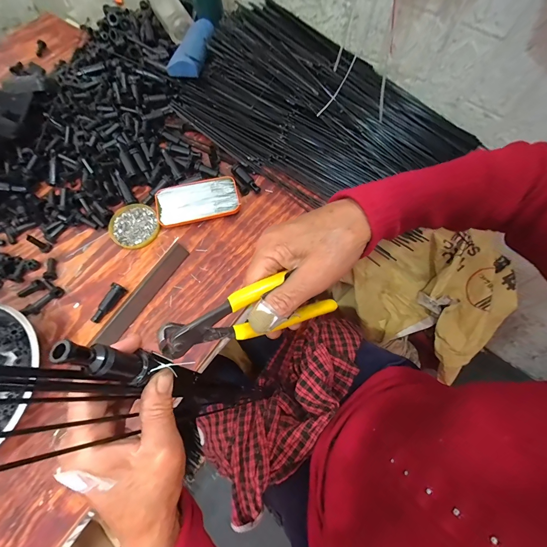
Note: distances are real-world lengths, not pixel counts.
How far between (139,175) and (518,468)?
24.36 inches

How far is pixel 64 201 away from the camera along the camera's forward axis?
1.648 ft

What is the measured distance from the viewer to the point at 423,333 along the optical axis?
75.5cm

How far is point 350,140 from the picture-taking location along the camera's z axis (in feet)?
1.783

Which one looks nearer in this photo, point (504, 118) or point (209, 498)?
point (504, 118)

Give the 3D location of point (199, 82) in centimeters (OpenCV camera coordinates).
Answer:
(-15.3, -39.7, 58.3)

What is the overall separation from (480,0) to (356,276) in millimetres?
503

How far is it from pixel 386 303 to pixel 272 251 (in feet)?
2.156

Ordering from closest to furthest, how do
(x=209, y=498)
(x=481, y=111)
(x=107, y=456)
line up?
(x=107, y=456) < (x=481, y=111) < (x=209, y=498)

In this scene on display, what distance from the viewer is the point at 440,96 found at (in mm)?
550

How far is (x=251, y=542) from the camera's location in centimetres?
95.5

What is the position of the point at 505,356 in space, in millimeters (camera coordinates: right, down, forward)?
(928, 330, 1120)

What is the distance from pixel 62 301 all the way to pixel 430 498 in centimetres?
54.1

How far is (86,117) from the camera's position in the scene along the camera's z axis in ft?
1.753

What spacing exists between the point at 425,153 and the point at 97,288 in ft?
2.088

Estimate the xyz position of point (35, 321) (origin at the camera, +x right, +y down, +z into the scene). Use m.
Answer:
(-0.383, 0.077, 0.452)

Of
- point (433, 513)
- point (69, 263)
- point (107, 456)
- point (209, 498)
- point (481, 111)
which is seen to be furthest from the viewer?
point (209, 498)

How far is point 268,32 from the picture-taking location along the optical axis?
22.52 inches

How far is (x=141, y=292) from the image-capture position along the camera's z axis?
45.7 centimetres

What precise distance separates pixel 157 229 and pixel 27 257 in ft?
0.749

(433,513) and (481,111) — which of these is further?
(481,111)

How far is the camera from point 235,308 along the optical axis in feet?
0.709

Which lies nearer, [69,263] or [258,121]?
[69,263]
